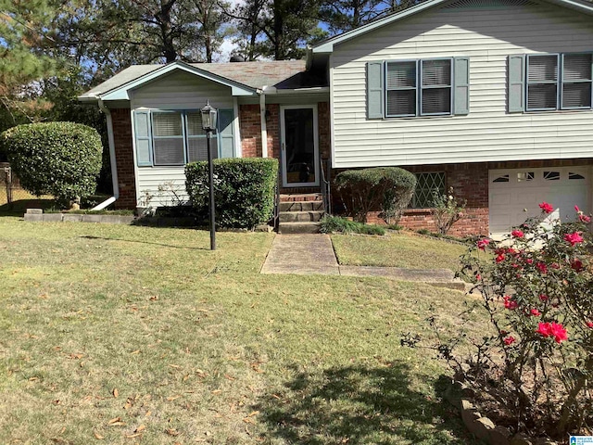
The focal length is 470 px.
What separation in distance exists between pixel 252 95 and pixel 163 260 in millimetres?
5836

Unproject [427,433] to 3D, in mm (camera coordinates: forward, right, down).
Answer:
(2900, 814, 1309)

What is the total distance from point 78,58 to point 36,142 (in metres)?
15.4

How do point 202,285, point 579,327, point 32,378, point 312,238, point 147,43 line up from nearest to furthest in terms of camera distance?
point 579,327 < point 32,378 < point 202,285 < point 312,238 < point 147,43

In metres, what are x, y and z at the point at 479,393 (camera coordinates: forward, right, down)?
(3.15, 1.23, 1.15)

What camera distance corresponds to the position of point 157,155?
11.7 metres

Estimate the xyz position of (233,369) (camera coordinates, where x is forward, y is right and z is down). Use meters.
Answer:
(3.65, -0.49, 1.15)

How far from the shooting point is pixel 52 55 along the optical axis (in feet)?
70.7

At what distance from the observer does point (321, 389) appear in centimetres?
340

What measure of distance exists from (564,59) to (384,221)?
5657 mm

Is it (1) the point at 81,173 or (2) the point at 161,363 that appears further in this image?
(1) the point at 81,173

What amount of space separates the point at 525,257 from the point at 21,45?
43.8 feet

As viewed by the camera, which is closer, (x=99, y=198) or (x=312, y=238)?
(x=312, y=238)

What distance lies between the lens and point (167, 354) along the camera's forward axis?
12.6 ft

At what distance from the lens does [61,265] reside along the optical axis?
638 cm

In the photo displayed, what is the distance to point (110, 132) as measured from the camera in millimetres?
12148

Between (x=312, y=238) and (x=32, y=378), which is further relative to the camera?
(x=312, y=238)

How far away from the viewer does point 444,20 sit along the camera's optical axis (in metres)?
11.0

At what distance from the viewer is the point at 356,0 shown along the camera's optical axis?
889 inches

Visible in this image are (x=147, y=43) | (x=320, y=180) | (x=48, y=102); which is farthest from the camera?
(x=147, y=43)

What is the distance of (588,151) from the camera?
11.5m

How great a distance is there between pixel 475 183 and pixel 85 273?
958 cm

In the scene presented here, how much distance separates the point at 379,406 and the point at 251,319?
1802 millimetres
